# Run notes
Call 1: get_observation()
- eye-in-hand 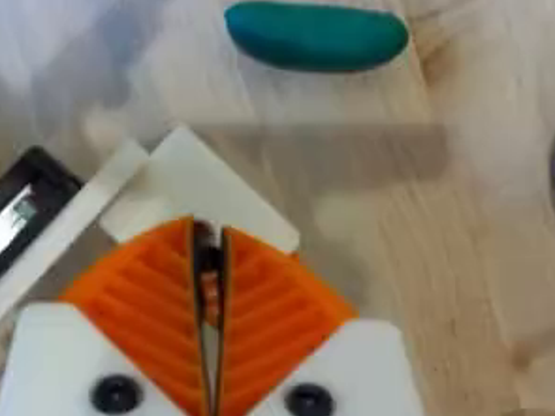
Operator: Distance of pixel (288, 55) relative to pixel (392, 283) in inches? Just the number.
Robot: 5.4
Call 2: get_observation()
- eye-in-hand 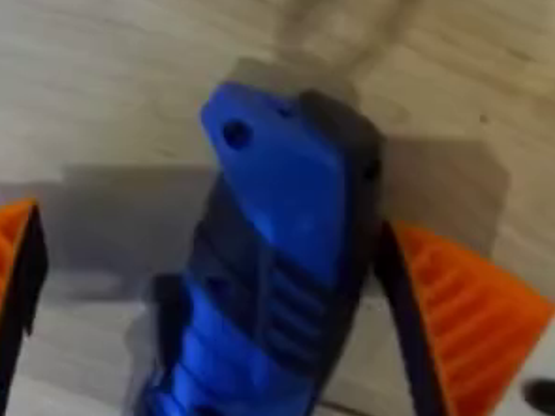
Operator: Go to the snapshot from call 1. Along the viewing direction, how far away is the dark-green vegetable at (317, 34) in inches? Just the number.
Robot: 13.5
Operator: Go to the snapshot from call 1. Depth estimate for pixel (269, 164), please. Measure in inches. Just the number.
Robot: 14.9
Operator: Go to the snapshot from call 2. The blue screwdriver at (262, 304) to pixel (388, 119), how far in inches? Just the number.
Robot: 2.5
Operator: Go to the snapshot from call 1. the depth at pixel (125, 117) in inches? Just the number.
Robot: 14.6
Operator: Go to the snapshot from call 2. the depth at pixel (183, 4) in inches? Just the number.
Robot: 7.1
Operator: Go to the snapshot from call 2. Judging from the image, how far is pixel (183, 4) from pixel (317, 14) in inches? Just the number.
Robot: 1.4
